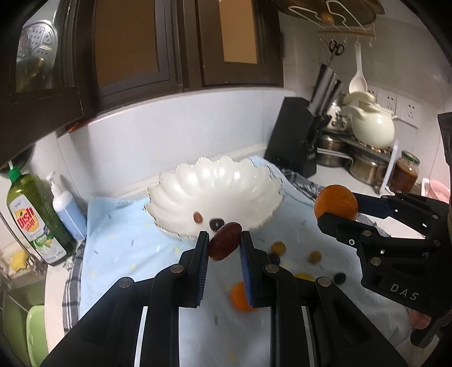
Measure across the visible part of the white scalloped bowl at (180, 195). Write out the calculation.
True size ≈ 27.4 cm
Opposite edges: (144, 206), (282, 185)
Size in the image = √((282 − 144)² + (206 − 185)²) = 140 px
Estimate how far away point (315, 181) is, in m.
0.463
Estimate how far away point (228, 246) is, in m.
0.112
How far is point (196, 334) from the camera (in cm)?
17.2
